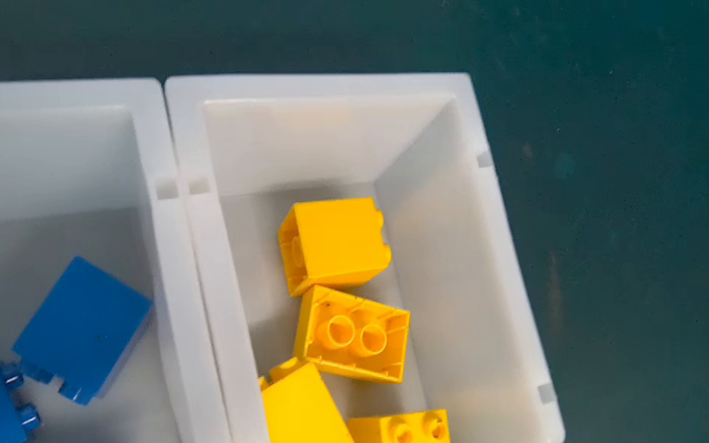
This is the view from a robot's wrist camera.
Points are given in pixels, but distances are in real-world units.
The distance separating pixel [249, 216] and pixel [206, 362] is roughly 10.2 cm.
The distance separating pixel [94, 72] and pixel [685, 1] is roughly 41.3 cm.
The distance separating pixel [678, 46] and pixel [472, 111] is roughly 27.0 cm.
